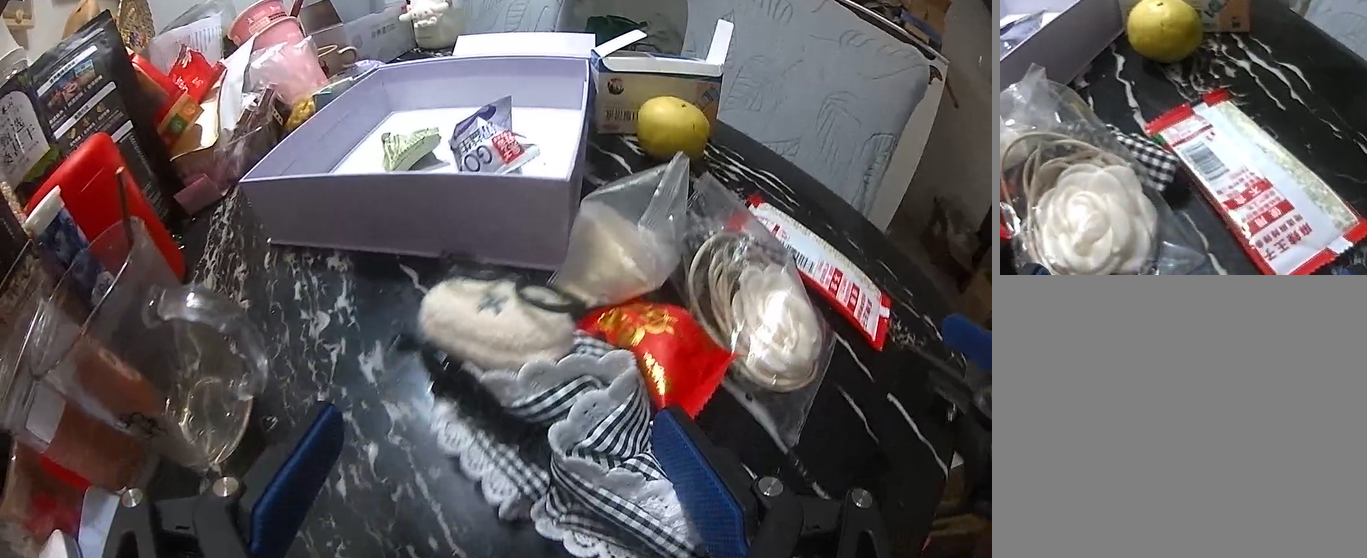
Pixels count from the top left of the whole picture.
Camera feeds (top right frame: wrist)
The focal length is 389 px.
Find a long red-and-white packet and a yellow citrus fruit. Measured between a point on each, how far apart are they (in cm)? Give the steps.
Long red-and-white packet: at (1254, 195), depth ≈ 19.1 cm
Yellow citrus fruit: at (1166, 27), depth ≈ 26.8 cm
Gap across the image ≈ 12.2 cm
Depth gap = 26.8 - 19.1 = 7.7 cm
Total distance = √(gap across the image² + depth gap²) = √(12.2² + 7.7²) = 14.4 cm
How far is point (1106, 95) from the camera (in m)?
0.29
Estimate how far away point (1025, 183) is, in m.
0.19
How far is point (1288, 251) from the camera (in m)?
0.17
